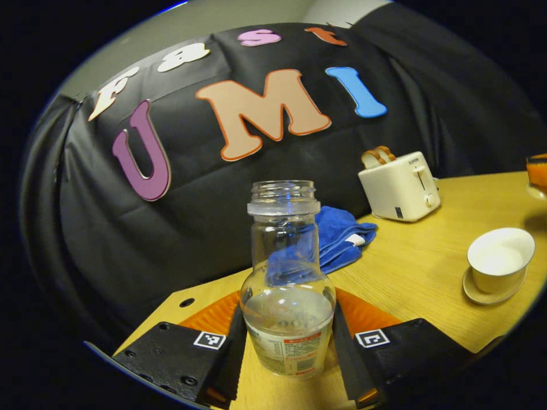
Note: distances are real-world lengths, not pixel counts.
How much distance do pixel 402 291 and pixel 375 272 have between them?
3.13 inches

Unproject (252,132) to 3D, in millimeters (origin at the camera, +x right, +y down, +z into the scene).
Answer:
(-63, -229, 479)

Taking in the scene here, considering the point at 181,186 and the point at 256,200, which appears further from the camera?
the point at 181,186

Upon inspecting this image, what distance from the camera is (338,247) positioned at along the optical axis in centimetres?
35.0

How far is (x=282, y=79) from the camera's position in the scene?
0.47 metres

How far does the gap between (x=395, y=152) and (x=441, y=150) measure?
28.1cm

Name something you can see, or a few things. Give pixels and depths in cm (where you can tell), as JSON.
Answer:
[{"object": "matching saucer", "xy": [488, 292]}, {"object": "tabletop", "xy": [416, 269], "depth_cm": 19.6}, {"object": "water bottle", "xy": [287, 286]}]

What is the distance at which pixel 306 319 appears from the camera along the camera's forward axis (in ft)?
0.27

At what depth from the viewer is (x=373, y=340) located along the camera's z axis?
52 millimetres

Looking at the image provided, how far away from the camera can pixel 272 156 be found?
0.49 m

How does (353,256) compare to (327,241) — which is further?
(327,241)

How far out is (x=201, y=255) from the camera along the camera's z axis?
51.7cm

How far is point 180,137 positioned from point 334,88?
53.0cm

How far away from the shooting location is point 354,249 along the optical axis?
32.7 centimetres

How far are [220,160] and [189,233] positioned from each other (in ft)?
0.85

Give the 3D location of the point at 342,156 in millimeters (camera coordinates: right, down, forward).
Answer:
(204, -167, 512)

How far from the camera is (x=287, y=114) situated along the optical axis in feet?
1.57

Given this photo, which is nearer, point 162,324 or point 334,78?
point 162,324
